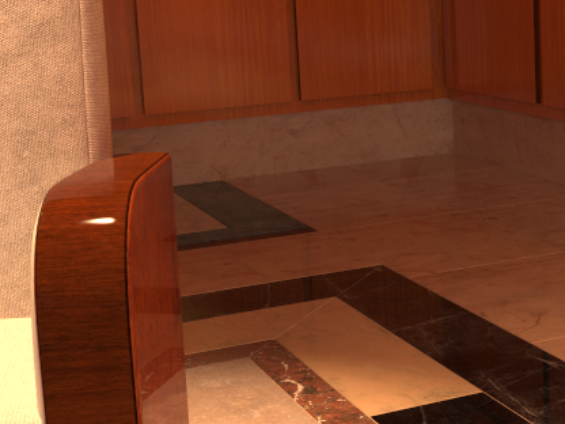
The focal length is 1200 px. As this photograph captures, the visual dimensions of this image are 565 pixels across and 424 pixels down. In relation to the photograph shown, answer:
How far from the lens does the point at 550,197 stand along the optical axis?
13.5 feet

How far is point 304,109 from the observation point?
4.92 m

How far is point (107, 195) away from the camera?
146 centimetres

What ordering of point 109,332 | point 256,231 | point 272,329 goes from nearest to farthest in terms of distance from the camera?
point 109,332, point 272,329, point 256,231

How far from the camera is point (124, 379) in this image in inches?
55.0

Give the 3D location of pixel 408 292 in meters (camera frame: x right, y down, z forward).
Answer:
(0.32, 0.21, 3.09)

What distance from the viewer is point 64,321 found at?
1.39 m

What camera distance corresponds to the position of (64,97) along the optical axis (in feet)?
5.84

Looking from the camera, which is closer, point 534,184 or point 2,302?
point 2,302

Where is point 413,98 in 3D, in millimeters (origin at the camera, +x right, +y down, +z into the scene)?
(553, -480, 5064)

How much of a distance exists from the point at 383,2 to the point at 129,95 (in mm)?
1102

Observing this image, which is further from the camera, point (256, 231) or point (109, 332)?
point (256, 231)

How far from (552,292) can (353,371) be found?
705mm

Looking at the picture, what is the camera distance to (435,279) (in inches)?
126

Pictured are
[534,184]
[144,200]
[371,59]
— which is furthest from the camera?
[371,59]

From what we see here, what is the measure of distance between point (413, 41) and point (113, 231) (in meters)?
3.73

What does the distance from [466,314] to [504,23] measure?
76.9 inches

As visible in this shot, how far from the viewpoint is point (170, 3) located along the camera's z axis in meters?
4.64

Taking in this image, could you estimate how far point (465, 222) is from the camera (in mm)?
3842

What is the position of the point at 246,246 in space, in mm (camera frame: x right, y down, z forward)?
(-106, 104, 3720)

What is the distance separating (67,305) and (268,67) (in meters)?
3.49

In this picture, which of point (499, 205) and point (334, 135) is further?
point (334, 135)

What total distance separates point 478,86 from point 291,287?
1.88 metres
